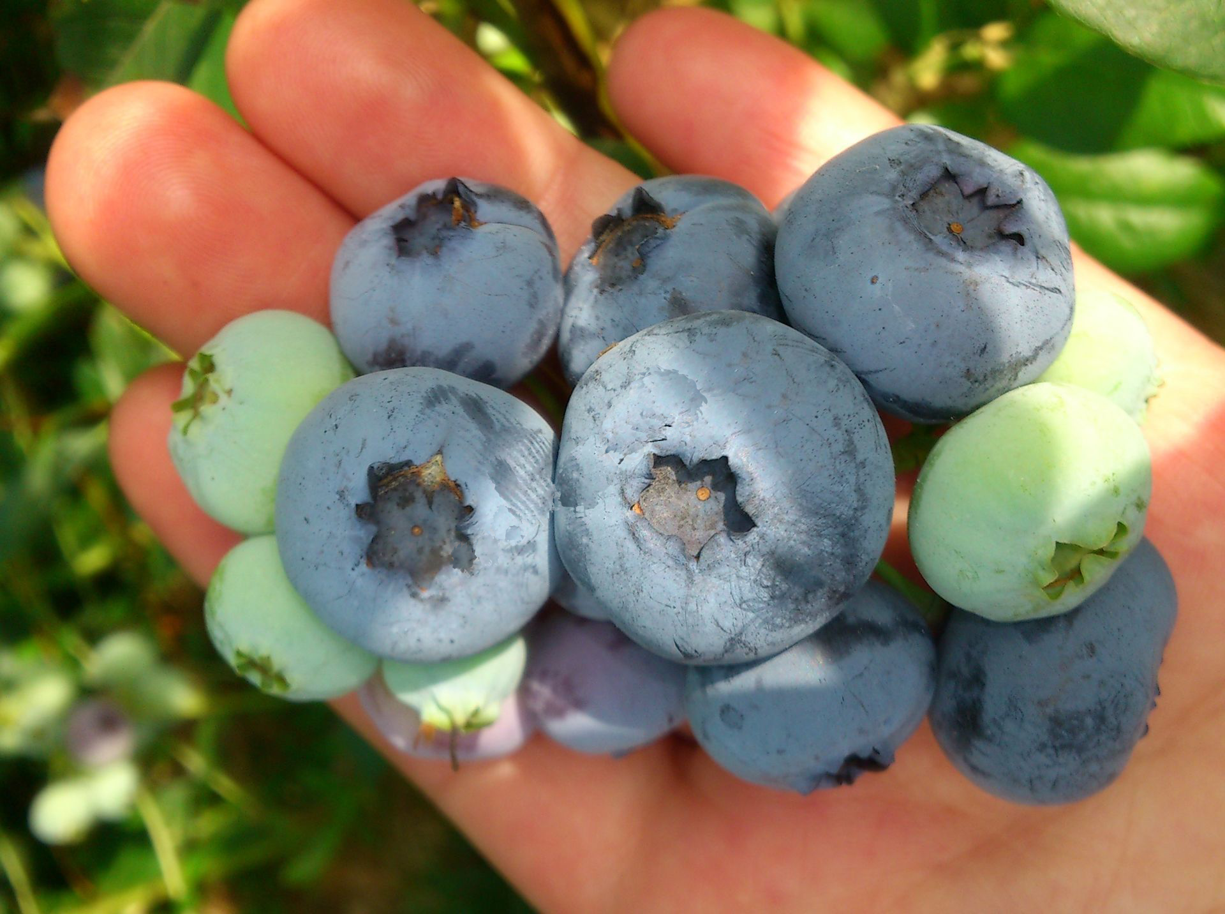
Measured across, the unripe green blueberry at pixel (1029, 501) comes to 19mm.
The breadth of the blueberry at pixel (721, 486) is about 24mm.
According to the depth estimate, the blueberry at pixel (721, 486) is 87mm from the camera.
